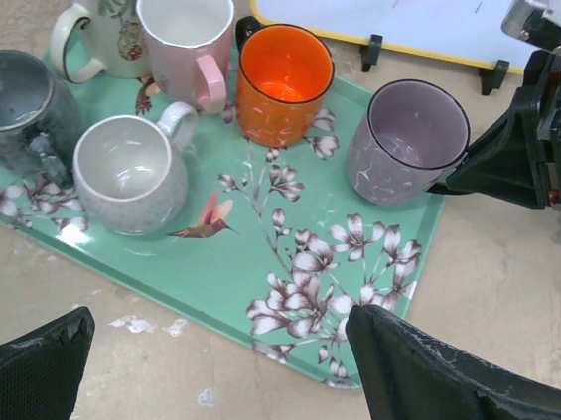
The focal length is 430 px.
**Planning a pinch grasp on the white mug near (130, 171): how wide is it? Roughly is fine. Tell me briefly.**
For the white mug near (130, 171), the width is 4 inches.

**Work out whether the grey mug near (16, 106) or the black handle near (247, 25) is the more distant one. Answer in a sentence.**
Ranking the grey mug near (16, 106) and the black handle near (247, 25) by depth, the farther comes out as the black handle.

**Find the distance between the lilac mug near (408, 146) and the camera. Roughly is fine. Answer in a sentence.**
The lilac mug near (408, 146) appears at a camera distance of 16 inches.

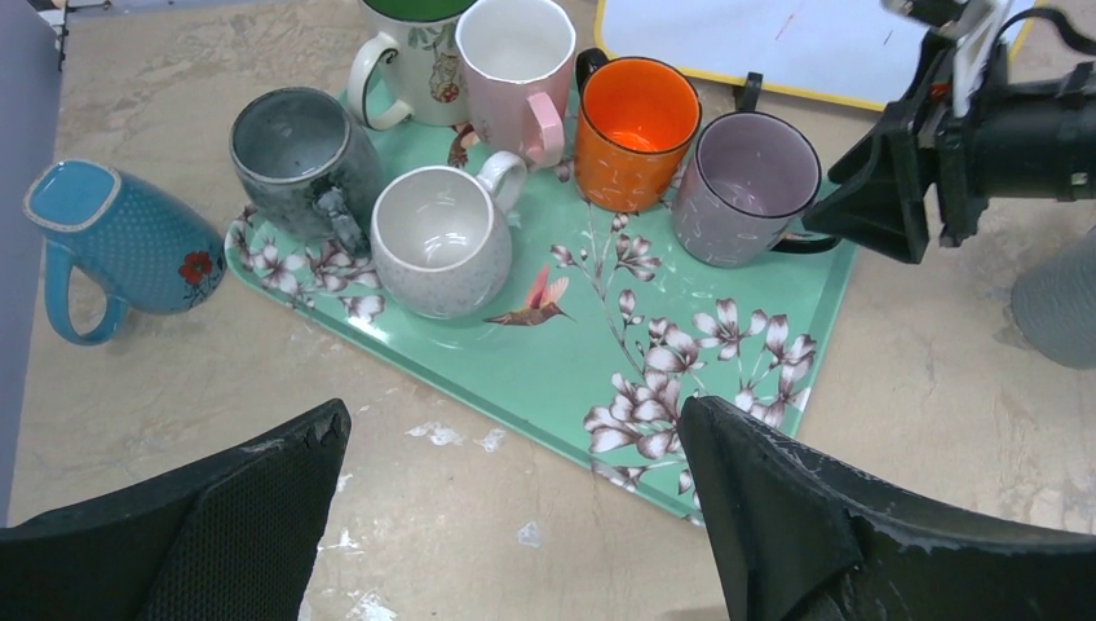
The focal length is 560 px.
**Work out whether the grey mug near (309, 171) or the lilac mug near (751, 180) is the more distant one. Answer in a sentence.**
Ranking the grey mug near (309, 171) and the lilac mug near (751, 180) by depth, the farther comes out as the lilac mug.

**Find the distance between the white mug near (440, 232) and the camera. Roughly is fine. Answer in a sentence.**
The white mug near (440, 232) appears at a camera distance of 16 inches.

